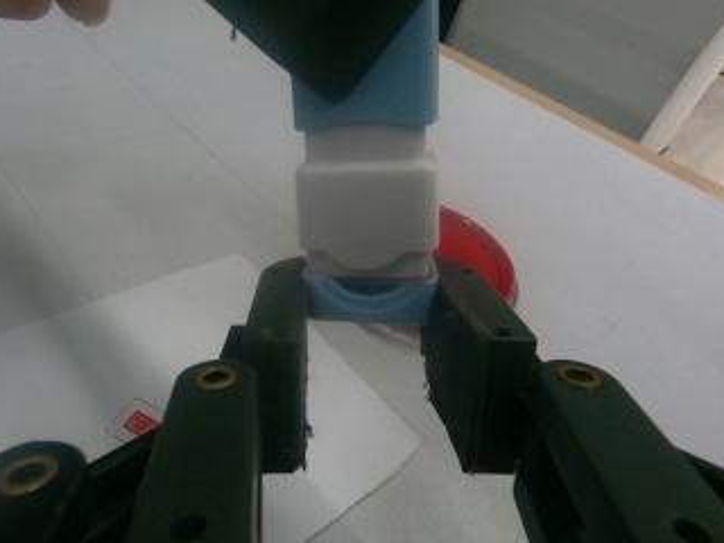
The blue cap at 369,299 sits nine centimetres from the camera.
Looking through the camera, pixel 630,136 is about one hundred fifty-eight centimetres away.
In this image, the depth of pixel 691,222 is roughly thirty-three centimetres.
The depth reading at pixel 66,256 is eighteen centimetres.
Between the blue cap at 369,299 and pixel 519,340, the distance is three centimetres.
